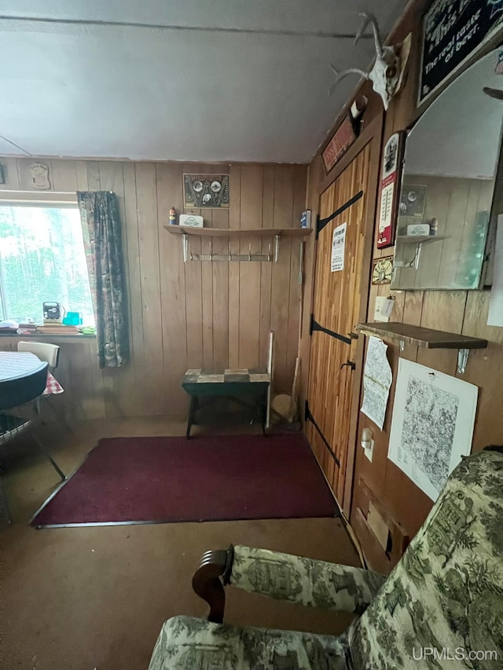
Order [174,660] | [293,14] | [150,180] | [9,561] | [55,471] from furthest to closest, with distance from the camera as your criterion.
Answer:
1. [150,180]
2. [55,471]
3. [9,561]
4. [293,14]
5. [174,660]

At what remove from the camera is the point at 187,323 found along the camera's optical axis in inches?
112

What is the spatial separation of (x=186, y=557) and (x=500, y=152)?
6.74ft

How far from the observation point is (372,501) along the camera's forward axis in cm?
138

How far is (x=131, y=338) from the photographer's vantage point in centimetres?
284

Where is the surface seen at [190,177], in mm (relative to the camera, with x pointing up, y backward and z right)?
(1462, -2619, -567)

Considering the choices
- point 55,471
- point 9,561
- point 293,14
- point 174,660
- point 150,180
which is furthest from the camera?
point 150,180

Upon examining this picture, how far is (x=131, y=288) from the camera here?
9.05 ft

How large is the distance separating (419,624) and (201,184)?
2993 millimetres

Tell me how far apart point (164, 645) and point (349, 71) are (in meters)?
2.24

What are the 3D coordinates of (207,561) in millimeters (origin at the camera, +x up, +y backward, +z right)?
(-676, -841, -130)

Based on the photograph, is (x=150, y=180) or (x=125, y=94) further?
(x=150, y=180)

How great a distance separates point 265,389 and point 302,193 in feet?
6.21

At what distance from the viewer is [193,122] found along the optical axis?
1926 millimetres

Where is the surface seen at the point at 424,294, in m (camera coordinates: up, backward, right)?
(0.15, -1.03, 0.63)

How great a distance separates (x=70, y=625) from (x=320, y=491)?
147 cm

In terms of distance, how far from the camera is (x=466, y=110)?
843mm

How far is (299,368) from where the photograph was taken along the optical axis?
113 inches

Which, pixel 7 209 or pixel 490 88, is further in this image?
pixel 7 209

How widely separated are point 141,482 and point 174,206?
236cm

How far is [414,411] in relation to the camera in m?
1.07

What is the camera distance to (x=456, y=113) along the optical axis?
0.88 metres

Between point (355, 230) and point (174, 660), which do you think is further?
point (355, 230)
